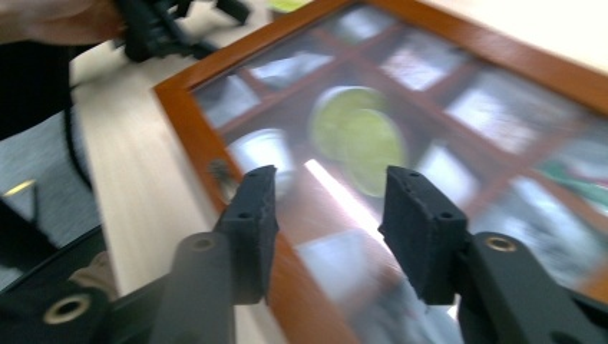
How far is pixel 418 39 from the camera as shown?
22.3cm

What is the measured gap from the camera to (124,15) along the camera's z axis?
280mm

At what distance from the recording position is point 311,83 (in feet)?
0.718

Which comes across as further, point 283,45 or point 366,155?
point 283,45

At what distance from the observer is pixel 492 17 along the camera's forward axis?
0.289 m

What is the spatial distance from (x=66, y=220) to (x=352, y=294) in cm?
136.0

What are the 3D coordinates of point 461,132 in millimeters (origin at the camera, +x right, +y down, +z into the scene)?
(88, -22, 173)

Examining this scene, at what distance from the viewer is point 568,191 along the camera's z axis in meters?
0.142

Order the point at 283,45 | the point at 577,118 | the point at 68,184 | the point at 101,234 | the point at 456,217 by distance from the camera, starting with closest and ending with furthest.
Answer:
1. the point at 456,217
2. the point at 577,118
3. the point at 283,45
4. the point at 101,234
5. the point at 68,184

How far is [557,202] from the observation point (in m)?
0.142

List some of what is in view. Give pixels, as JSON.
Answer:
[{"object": "glass", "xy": [330, 208]}]

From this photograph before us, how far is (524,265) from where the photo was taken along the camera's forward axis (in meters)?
0.060

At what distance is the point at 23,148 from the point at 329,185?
1844 millimetres

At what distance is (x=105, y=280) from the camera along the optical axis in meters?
0.306

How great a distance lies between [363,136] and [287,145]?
0.047 metres

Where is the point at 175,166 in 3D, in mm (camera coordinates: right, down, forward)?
(-108, -4, 264)

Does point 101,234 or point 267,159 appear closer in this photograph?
point 267,159

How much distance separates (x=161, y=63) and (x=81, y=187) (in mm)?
1144
